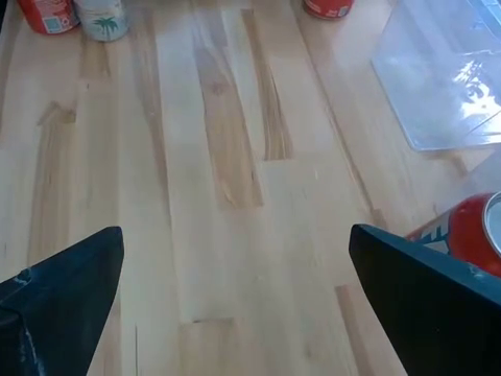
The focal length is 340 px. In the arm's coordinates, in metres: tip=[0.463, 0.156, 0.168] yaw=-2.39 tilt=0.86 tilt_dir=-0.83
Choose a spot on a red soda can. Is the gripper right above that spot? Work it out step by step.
Red soda can: at (492, 231)
Where the gripper would land: (223, 319)
Gap right in the image ≈ 0.143 m
Gap up in the image ≈ 0.030 m
Image right, in the arm's axes = (cos(yaw), sin(yaw)) = (cos(-2.39), sin(-2.39)) = (-0.731, -0.683)
Image up, in the arm's axes = (-sin(yaw), cos(yaw)) = (0.683, -0.731)
Move = gap right × image right + gap up × image up = 0.143 × (-0.731, -0.683) + 0.030 × (0.683, -0.731) = (-0.084, -0.120) m
New position = tip + move = (0.463, 0.156) + (-0.084, -0.120) = (0.379, 0.036) m
Length of the move = √((-0.084)² + (-0.120)²) = 0.146 m
Lined up (within 0.02 m)? 0.146 ≥ 0.02, so no
